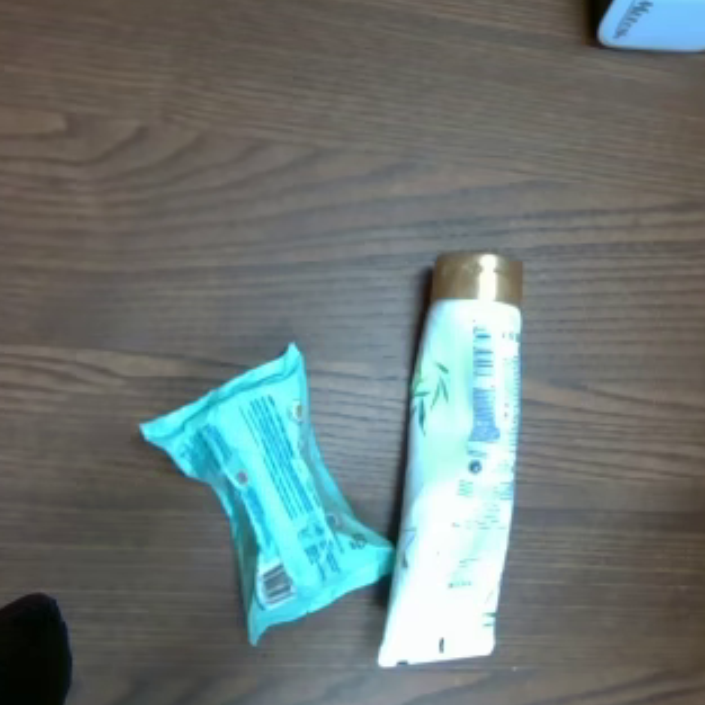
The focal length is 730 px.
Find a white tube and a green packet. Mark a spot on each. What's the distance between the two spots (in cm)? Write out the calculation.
White tube: at (469, 368), depth ~ 36.7 cm
Green packet: at (239, 438), depth ~ 35.1 cm
Difference across the image ~ 11.6 cm
Depth difference = 36.7 - 35.1 = 1.6 cm
Distance = sqrt(difference across the image**2 + depth difference**2) = sqrt(11.6**2 + 1.6**2) = 11.7 cm
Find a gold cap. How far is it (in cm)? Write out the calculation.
Pixel: (474, 275)
Opposite edges: (434, 275), (522, 280)
Size in pixels = sqrt((522 - 434)**2 + (280 - 275)**2) = 88 px
True size ~ 4.6 cm
Depth = focal length * true size / size in pixels = 730 * 4.6 / 88 = 38.2 cm
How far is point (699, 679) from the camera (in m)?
0.43
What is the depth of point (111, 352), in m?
0.37
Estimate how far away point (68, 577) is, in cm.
35.9
